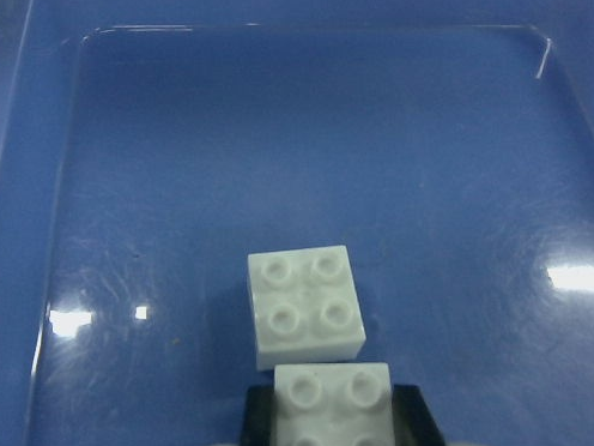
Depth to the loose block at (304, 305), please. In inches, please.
~6.6in
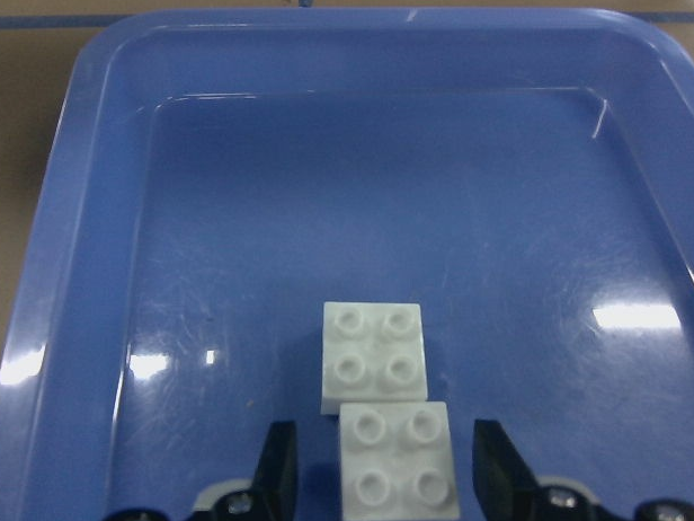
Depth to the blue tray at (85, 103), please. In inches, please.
~7.9in
